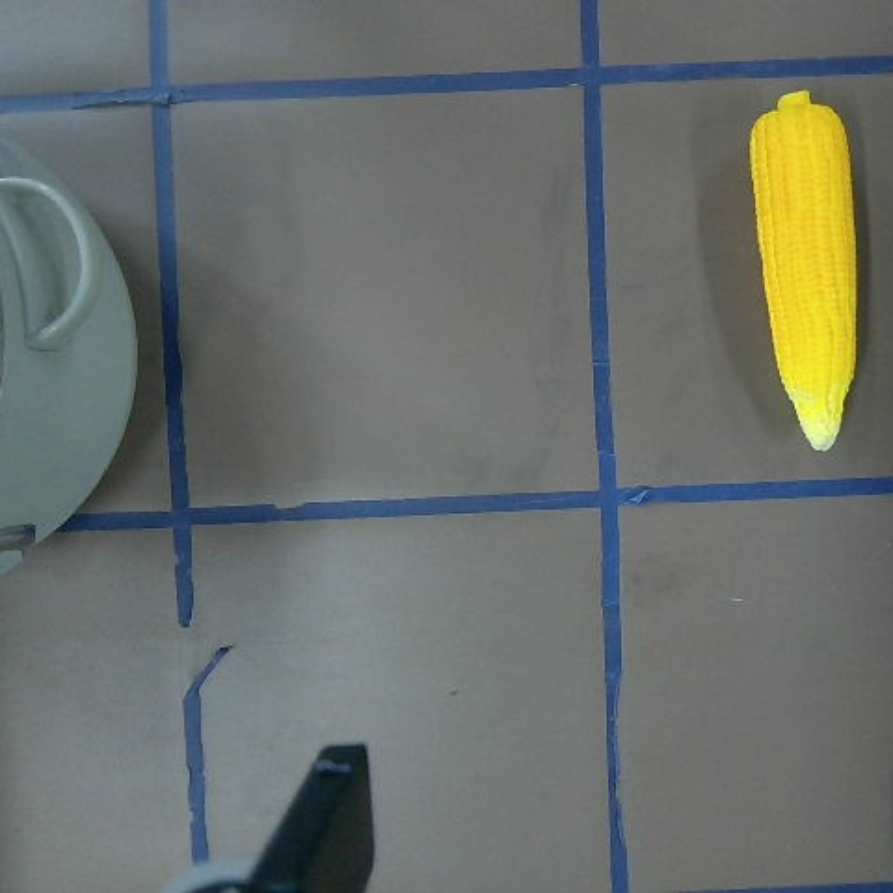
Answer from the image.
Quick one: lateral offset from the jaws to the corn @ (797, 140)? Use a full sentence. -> Taken left-right from the claw, the corn @ (797, 140) is located 4 inches to the right.
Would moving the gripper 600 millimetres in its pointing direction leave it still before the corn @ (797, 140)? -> no
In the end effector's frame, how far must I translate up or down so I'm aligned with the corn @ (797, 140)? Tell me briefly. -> It's 7 inches up.
